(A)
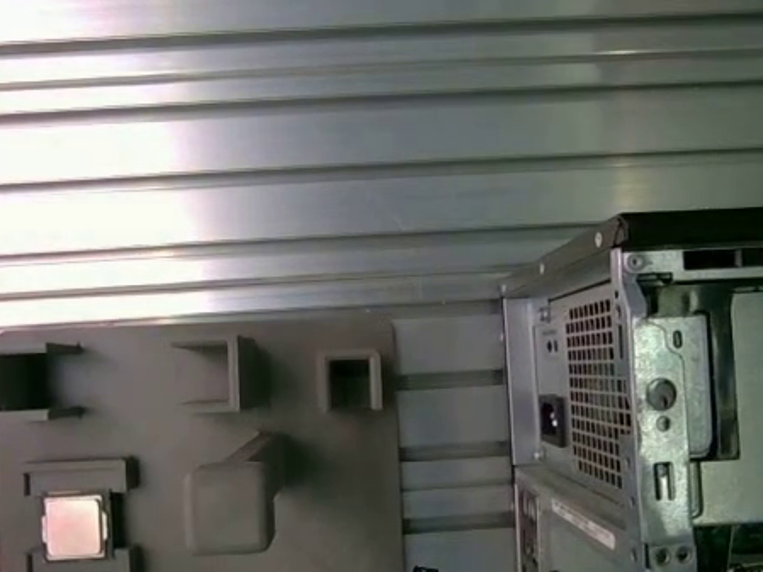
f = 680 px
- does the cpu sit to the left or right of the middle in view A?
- Left.
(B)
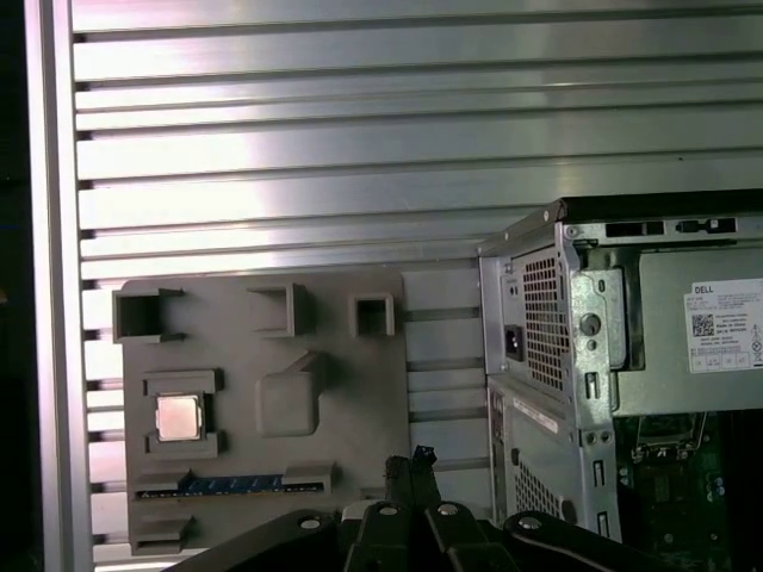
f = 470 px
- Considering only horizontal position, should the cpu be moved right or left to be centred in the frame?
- Right.
